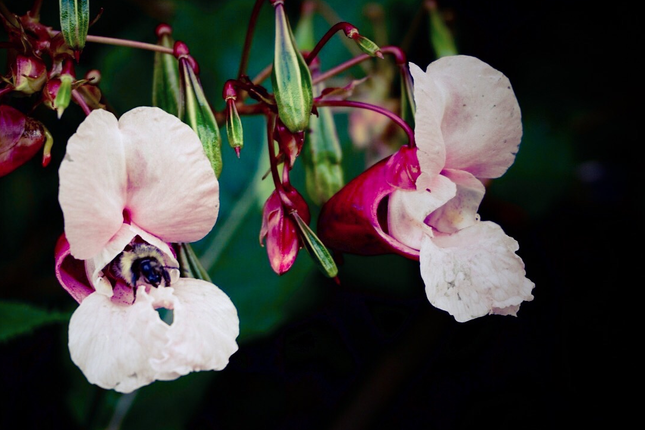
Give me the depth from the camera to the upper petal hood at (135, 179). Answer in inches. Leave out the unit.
4
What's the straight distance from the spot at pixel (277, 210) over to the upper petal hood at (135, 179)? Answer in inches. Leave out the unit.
1
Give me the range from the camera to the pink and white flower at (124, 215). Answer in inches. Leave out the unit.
4
